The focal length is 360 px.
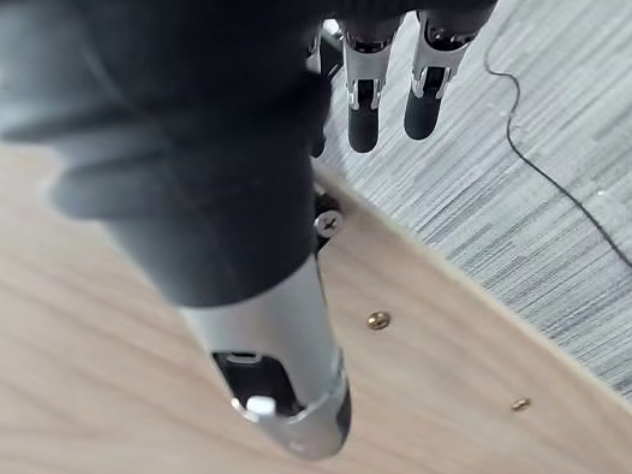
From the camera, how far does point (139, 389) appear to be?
0.435 ft

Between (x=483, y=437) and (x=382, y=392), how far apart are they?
7.3 cm

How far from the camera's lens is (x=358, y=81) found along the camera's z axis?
0.178m

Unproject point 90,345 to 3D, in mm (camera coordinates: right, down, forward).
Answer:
(-72, 35, 119)

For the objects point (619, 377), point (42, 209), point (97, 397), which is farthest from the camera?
point (619, 377)

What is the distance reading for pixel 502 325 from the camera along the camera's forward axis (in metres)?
0.153

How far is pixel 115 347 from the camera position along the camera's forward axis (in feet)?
0.399

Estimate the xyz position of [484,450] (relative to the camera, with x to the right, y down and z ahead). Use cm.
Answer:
(9.2, 11.7, 19.6)

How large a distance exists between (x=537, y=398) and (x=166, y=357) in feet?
0.577

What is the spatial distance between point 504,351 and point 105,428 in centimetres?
16.5

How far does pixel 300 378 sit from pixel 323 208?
0.222 feet

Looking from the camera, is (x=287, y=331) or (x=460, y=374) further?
(x=460, y=374)

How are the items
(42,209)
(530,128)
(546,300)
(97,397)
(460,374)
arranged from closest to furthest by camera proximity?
(42,209) → (97,397) → (460,374) → (546,300) → (530,128)

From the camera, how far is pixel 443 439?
0.185 metres

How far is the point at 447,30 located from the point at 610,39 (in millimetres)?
1062

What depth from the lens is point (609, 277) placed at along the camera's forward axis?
75.6 cm

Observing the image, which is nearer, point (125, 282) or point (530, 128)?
point (125, 282)

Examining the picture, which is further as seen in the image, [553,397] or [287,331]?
[553,397]

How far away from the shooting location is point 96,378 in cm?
12.6

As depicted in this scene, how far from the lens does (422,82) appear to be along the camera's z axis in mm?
174

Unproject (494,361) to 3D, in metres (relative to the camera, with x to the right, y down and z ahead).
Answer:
(0.081, 0.056, 0.162)

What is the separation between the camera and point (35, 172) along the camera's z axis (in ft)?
0.312

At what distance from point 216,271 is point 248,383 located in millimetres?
24
